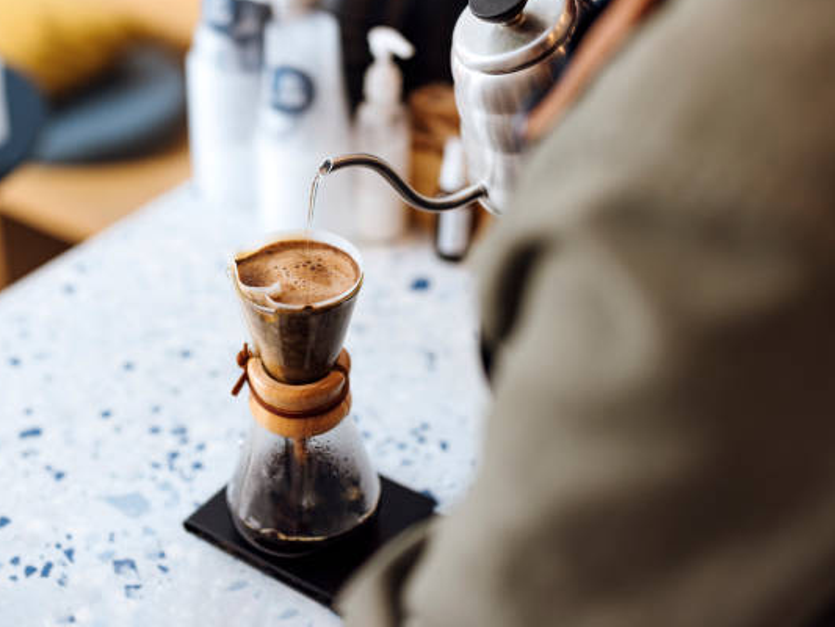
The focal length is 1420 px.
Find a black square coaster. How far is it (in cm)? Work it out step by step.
Location: (321, 561)
Endpoints: (193, 533), (434, 508)
Size in the image = sqrt((434 - 193)^2 + (533 - 508)^2) = 242 px
Actual size: about 17.3 cm
Distance = focal length * actual size / size in the image = 1420 * 17.3 / 242 = 101.5 cm
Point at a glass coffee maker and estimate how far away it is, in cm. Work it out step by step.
Location: (298, 400)
Endpoints: (298, 234), (301, 554)
Size in the image = sqrt((301 - 298)^2 + (554 - 234)^2) = 320 px
Actual size: about 22.2 cm
Distance = focal length * actual size / size in the image = 1420 * 22.2 / 320 = 98.5 cm
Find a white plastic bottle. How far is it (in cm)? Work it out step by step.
Location: (383, 137)
Endpoints: (378, 240), (387, 27)
Size in the image = sqrt((387 - 378)^2 + (240 - 27)^2) = 213 px
Actual size: about 20.1 cm
Distance = focal length * actual size / size in the image = 1420 * 20.1 / 213 = 134.0 cm
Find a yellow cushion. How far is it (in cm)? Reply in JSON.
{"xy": [35, 30], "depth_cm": 223.1}
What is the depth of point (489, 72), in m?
0.89
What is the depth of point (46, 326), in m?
1.24
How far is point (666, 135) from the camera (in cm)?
65.5
